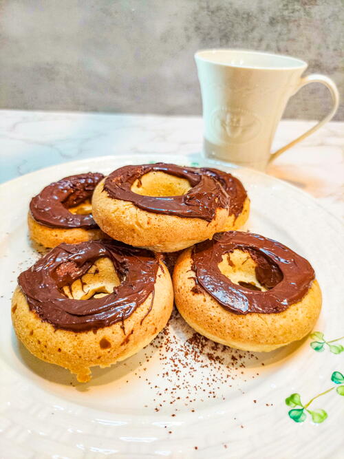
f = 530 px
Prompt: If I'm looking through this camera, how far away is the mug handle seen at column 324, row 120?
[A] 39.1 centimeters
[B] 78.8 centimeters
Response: A

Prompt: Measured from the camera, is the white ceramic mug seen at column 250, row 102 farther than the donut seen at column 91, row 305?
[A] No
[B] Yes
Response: B

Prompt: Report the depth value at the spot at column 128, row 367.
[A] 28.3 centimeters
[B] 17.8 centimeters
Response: A

